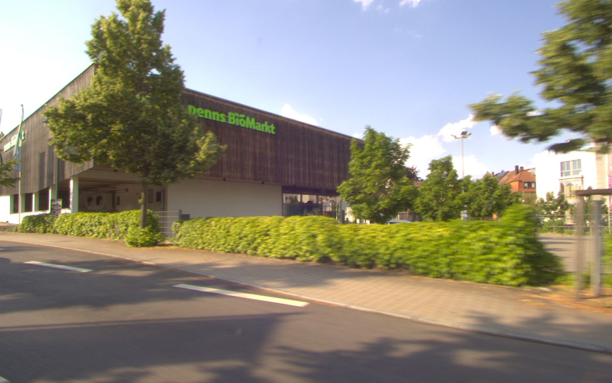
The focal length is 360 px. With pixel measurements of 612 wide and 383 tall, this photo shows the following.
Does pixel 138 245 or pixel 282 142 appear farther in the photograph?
pixel 282 142

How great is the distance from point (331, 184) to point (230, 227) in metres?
24.6

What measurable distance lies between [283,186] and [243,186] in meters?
5.06

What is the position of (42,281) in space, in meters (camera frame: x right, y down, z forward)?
(-5.44, 1.77, 7.13)

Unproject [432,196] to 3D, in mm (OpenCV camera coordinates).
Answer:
(8662, 364, 25046)

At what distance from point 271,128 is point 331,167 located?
8512 mm

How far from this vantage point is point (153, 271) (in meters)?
8.27

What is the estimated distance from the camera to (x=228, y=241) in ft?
35.6

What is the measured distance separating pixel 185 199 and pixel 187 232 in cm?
1556

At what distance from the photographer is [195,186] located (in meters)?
27.9

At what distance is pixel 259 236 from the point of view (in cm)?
1006

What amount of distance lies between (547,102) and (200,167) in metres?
8.94

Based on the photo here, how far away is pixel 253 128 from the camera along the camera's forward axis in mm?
27550

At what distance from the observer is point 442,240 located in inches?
281

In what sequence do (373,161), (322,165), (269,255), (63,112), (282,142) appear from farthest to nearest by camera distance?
(322,165) > (282,142) > (373,161) > (63,112) > (269,255)

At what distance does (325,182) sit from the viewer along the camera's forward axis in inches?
1345

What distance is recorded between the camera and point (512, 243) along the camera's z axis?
6461 mm

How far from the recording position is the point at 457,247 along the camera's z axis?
22.7 ft

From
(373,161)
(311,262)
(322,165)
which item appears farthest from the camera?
(322,165)

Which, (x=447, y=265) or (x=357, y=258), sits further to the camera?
(x=357, y=258)

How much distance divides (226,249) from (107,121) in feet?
17.5

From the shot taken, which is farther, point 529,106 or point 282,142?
point 282,142

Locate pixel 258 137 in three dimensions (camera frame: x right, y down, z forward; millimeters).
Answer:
(-3744, -4015, 27923)
